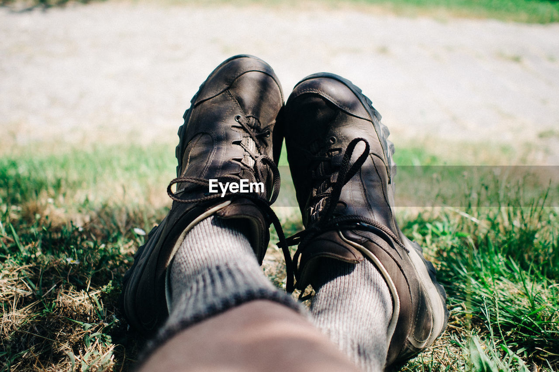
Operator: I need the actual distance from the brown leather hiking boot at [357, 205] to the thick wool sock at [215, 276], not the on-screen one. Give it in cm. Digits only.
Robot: 17.4
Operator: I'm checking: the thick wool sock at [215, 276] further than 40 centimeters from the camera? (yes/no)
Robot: No
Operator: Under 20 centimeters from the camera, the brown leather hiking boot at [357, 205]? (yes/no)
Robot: No
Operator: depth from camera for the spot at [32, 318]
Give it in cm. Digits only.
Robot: 32.0
